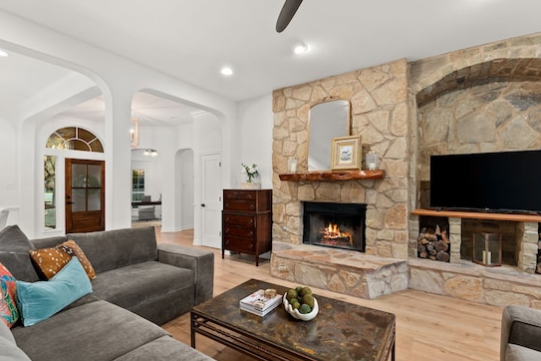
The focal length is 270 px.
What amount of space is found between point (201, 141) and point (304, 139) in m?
2.57

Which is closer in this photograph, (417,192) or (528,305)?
(528,305)

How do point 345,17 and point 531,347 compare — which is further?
point 345,17

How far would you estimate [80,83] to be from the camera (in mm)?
3804

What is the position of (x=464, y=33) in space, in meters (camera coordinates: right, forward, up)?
(1.95, 2.60, 1.47)

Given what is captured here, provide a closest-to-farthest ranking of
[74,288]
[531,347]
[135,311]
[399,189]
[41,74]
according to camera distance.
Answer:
[531,347] → [74,288] → [135,311] → [399,189] → [41,74]

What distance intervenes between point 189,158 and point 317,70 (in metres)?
5.16

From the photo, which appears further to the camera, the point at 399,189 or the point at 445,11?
the point at 399,189

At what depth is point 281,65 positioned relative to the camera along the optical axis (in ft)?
11.2

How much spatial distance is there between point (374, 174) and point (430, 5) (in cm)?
168

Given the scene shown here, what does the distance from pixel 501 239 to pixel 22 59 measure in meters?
6.23

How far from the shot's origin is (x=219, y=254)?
4840mm

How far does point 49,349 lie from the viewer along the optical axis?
132 centimetres

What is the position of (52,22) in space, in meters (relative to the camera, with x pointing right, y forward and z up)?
(-2.00, 2.59, 1.45)

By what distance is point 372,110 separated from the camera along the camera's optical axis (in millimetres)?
3393

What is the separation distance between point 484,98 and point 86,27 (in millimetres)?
4463

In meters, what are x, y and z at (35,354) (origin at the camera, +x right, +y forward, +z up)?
(-1.10, 1.29, -0.82)

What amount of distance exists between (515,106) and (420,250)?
2.04m

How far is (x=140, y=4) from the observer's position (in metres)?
2.33

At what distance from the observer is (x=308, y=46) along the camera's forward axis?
2.94m

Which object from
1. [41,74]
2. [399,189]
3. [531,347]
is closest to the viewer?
[531,347]

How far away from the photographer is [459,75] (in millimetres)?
3065

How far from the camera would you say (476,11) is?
2.27 meters
